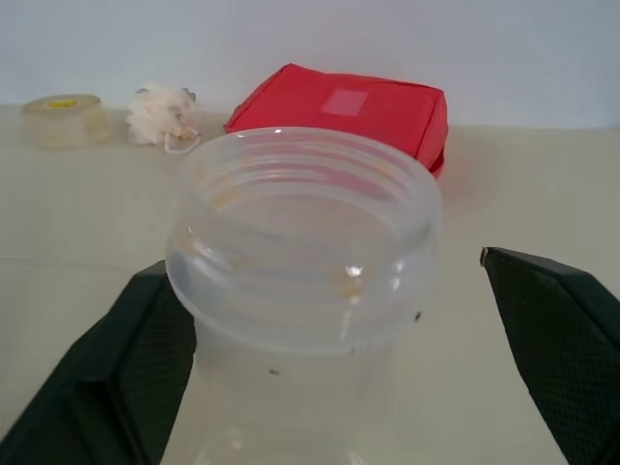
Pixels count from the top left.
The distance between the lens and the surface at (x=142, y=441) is 6 centimetres.
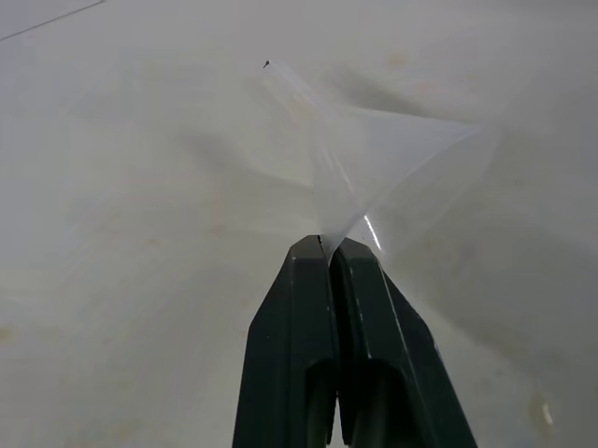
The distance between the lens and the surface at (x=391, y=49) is 18 centimetres.
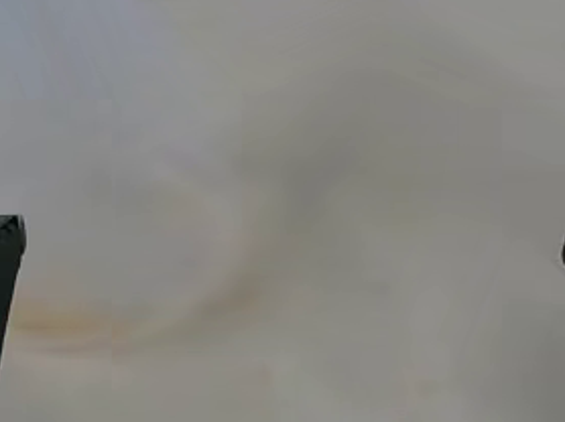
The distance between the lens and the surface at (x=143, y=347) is 20 centimetres.
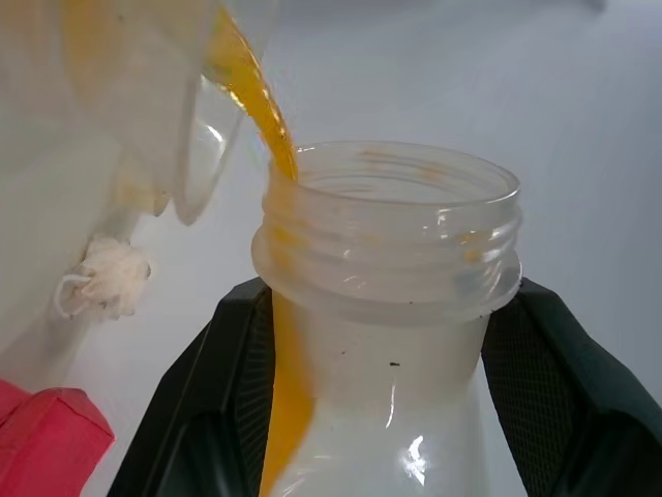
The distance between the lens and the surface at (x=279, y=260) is 8 centimetres.
